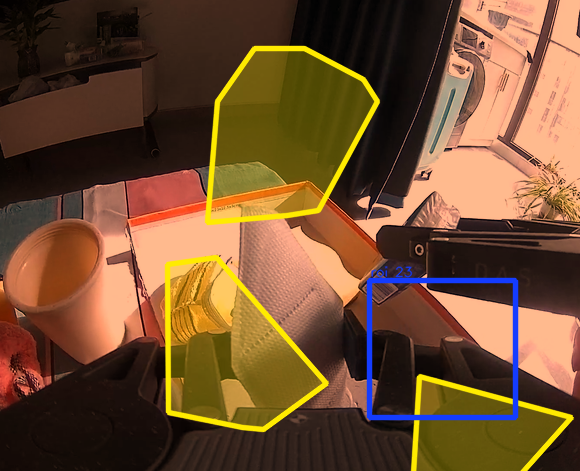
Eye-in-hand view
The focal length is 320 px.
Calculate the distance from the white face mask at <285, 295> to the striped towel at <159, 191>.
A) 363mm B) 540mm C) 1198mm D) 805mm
A
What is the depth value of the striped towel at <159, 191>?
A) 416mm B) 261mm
A
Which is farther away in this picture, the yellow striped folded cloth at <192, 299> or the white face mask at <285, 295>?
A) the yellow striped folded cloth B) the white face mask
A
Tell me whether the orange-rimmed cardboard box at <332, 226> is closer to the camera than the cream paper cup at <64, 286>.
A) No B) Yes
A
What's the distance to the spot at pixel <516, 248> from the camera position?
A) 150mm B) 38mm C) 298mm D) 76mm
D
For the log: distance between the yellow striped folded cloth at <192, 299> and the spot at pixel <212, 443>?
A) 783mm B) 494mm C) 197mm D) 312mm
C
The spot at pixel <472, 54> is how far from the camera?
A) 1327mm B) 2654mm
A
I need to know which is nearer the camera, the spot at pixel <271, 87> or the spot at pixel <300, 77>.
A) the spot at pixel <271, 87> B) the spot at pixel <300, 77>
B
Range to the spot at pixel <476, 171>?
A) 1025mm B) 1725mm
B
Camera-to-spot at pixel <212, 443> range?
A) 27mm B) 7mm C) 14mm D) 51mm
D
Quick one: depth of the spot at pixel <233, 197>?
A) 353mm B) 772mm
A
